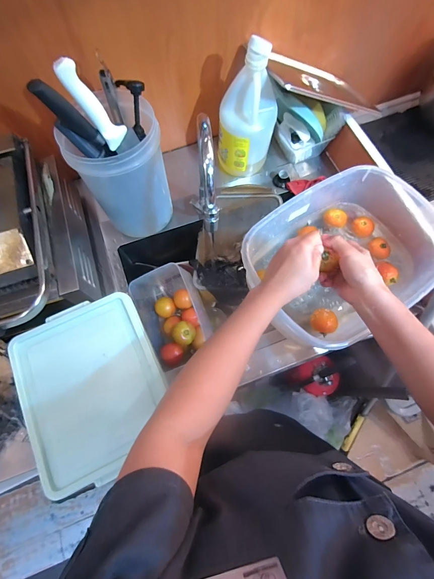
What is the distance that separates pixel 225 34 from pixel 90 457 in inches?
29.70

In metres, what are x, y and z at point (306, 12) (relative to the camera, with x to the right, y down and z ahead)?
(0.178, -0.548, 0.555)

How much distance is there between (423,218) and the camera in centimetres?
52.7

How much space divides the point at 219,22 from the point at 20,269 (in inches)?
21.89

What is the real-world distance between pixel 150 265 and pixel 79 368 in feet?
1.197

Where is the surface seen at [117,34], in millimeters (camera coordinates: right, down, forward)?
(-167, -428, 472)

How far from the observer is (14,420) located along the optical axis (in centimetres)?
44.9

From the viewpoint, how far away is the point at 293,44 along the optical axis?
0.599 metres

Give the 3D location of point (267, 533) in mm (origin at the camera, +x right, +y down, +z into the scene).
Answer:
(35, 172, 198)

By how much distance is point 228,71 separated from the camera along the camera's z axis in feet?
1.943

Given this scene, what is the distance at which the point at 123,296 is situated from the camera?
0.453 m

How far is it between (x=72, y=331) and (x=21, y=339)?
0.071 m

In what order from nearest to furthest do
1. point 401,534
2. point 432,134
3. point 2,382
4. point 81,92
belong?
point 401,534
point 81,92
point 2,382
point 432,134

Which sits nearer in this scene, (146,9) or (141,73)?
(146,9)

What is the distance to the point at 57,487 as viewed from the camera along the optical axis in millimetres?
376

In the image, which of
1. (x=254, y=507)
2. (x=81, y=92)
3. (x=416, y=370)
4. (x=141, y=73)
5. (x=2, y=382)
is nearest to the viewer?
(x=254, y=507)

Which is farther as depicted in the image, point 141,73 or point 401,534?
point 141,73

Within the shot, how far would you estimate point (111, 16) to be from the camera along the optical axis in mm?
450

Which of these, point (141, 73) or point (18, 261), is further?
point (141, 73)

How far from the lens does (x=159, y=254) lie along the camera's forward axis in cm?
74.0

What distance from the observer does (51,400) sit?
1.339 feet

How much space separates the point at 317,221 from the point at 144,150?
38.2 cm

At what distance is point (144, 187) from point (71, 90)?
0.168m
